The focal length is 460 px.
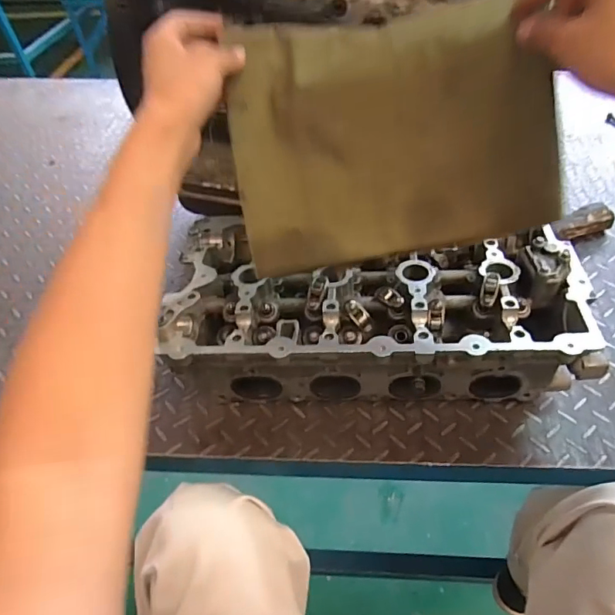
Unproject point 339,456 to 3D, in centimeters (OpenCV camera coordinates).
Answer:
(3.7, 16.9, 50.2)

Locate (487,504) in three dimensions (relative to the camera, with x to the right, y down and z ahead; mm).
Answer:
(425, 466, 1011)

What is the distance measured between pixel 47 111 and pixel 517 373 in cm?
123.3

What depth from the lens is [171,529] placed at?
15.43 inches

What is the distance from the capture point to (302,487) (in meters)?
1.14

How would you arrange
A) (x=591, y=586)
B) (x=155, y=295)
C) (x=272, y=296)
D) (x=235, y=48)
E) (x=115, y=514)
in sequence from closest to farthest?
(x=115, y=514), (x=155, y=295), (x=591, y=586), (x=235, y=48), (x=272, y=296)

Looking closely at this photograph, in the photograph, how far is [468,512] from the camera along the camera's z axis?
103.2 cm

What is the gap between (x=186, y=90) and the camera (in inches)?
14.52

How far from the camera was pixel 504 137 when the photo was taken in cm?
37.2

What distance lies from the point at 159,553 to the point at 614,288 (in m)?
0.68

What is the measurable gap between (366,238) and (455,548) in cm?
93.5

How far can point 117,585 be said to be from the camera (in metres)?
0.21

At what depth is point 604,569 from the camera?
34.7 cm

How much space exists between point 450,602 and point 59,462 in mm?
1020

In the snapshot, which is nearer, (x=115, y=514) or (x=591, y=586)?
(x=115, y=514)

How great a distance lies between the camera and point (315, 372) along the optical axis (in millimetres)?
515

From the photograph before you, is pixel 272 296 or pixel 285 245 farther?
pixel 272 296

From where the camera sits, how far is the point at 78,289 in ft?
0.88

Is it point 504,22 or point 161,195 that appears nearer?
point 161,195

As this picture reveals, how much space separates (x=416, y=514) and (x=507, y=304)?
2.666 ft

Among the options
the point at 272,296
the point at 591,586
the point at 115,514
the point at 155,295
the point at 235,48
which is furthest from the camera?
the point at 272,296

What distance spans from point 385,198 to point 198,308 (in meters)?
0.22

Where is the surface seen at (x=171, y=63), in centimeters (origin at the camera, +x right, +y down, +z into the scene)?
(-10.0, -18.0, 37.9)
